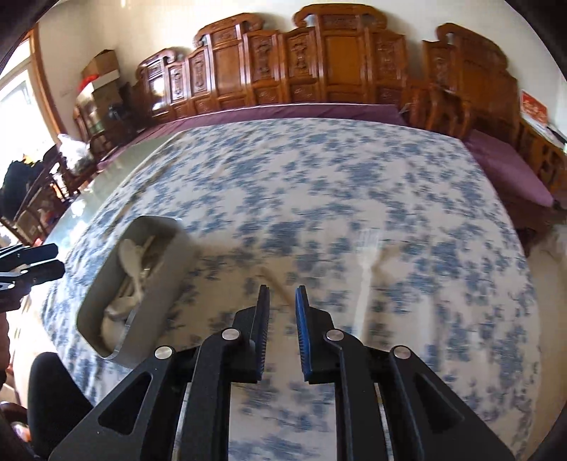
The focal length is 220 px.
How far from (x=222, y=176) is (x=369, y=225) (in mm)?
299

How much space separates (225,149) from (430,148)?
514 mm

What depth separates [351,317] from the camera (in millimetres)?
209

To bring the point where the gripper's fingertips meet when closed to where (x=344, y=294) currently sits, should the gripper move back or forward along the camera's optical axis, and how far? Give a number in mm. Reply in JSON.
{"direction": "forward", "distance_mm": 98}

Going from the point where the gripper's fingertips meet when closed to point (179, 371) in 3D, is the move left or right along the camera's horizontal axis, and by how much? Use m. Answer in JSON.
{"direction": "left", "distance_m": 0.038}

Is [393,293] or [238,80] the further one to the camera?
[238,80]

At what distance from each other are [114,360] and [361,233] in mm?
340

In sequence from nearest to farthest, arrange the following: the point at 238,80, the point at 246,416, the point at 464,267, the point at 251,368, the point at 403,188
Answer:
1. the point at 251,368
2. the point at 246,416
3. the point at 464,267
4. the point at 403,188
5. the point at 238,80

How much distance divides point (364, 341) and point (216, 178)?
0.38 metres

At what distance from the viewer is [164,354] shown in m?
0.06

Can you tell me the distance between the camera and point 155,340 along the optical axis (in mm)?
212

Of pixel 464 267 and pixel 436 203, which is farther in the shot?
pixel 436 203

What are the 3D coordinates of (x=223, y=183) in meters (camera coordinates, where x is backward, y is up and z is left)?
(-0.395, 0.105, 0.112)

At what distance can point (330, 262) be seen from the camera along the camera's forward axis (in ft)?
0.84

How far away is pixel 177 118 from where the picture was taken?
1.35 m

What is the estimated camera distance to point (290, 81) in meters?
1.00

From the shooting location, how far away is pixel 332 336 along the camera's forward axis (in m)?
0.07

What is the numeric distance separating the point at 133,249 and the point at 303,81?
3.928 feet

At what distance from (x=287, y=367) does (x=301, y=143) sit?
0.44 metres

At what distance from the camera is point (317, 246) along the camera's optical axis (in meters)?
0.28

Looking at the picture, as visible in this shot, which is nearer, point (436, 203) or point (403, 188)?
point (436, 203)

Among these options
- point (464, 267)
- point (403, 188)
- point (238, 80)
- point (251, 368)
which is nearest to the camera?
point (251, 368)

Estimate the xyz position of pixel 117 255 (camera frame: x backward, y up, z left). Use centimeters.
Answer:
(-26.4, -2.5, 25.2)

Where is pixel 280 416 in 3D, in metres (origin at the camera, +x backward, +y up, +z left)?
(-0.153, -0.165, 0.002)

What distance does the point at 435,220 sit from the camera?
271mm

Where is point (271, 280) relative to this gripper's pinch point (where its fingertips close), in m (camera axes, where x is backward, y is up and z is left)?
(-0.124, -0.012, 0.014)

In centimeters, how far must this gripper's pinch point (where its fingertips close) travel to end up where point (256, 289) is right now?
12.4
